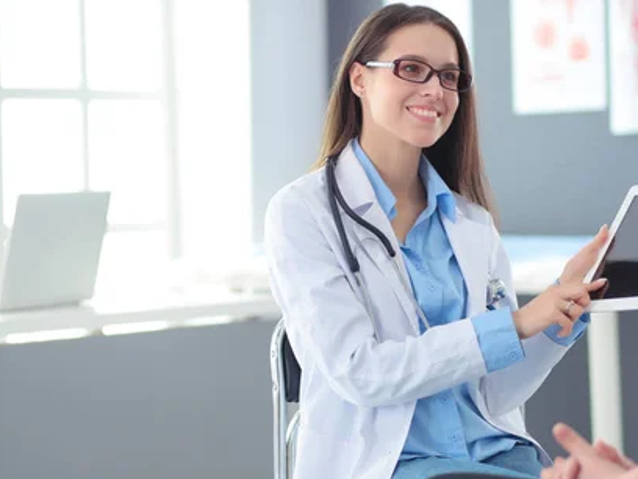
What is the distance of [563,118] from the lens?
5.01m

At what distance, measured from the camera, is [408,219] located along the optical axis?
7.65ft

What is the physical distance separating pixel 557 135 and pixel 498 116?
10.6 inches

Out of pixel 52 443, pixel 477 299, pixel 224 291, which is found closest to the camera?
pixel 477 299

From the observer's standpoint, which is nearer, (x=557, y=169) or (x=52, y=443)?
(x=52, y=443)

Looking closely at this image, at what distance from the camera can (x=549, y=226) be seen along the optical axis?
504 centimetres

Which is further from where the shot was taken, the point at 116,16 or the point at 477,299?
the point at 116,16

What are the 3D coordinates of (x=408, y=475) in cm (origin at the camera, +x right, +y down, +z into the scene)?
(14, 36, 202)

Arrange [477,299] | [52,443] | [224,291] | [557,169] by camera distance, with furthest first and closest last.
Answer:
[557,169] > [224,291] > [52,443] > [477,299]

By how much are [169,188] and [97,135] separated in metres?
0.39

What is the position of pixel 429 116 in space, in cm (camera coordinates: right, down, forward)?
(19, -21, 231)

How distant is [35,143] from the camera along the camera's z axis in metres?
5.04

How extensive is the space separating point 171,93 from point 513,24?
1.41 metres

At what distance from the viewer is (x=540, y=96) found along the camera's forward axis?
5060mm

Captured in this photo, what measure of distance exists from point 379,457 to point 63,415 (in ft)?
4.15

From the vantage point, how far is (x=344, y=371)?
6.67 ft

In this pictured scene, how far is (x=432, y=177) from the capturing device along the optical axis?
2.38 meters

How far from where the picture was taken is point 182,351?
10.9 feet

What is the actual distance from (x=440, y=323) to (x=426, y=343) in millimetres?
218

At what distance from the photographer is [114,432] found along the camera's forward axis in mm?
3227

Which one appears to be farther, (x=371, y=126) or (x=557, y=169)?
(x=557, y=169)

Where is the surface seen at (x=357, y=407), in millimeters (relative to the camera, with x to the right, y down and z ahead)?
(61, 268, 2129)

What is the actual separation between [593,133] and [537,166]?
0.27 meters
